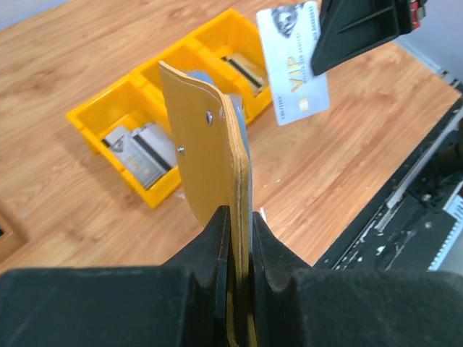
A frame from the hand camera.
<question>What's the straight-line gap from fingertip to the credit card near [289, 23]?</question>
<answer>160 mm.</answer>
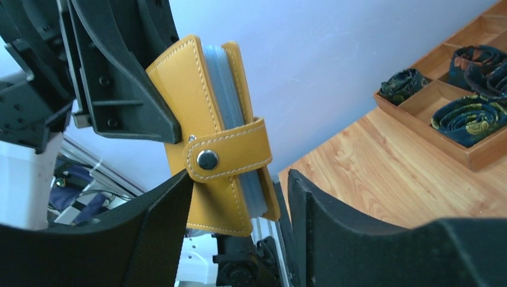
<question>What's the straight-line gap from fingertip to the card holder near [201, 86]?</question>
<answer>56 mm.</answer>
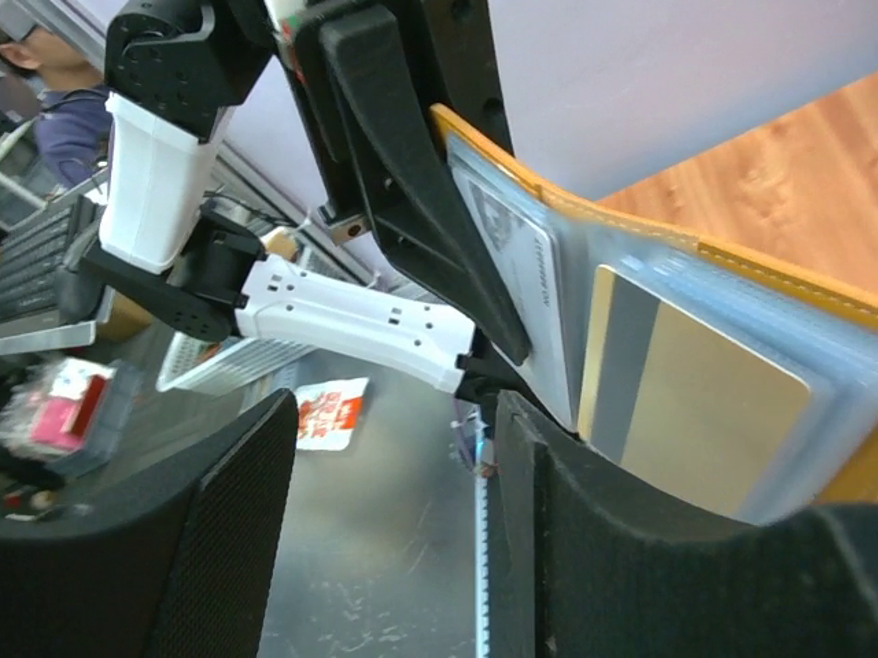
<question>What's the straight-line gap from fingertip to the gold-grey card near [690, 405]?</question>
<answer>70 mm.</answer>
